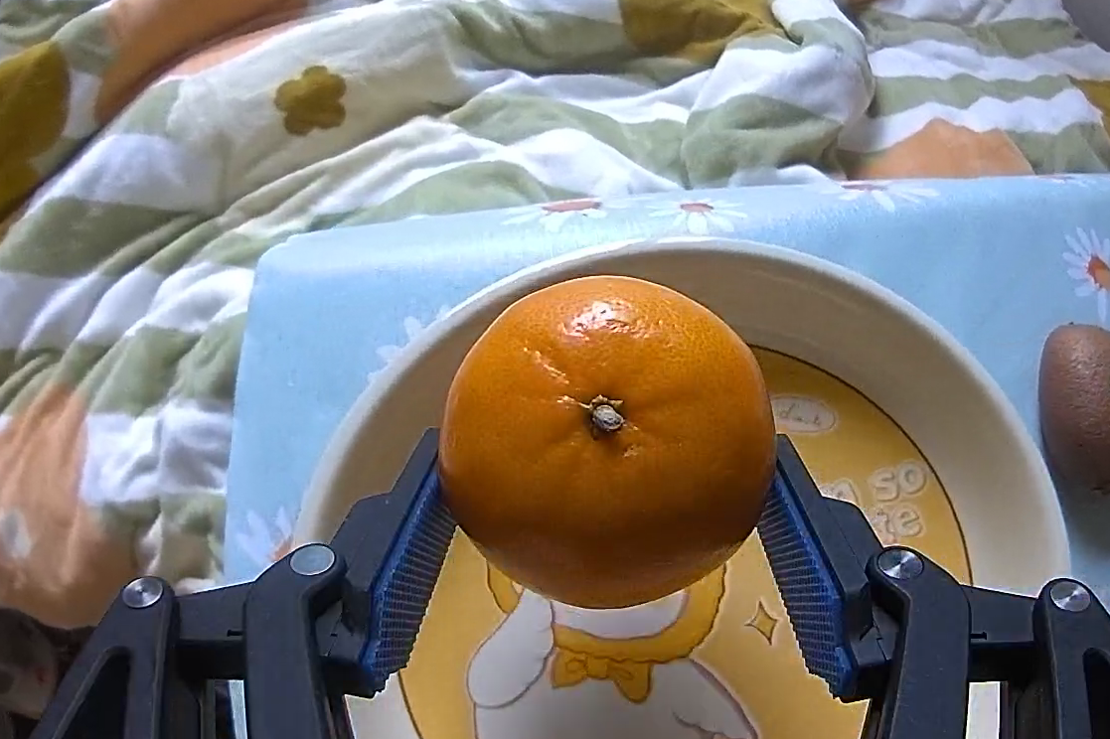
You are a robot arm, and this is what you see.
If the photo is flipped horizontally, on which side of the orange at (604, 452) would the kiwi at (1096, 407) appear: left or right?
left
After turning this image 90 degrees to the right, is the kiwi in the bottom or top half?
bottom
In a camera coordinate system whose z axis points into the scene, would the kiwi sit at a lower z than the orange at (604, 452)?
no
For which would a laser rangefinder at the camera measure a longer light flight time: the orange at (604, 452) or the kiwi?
the kiwi
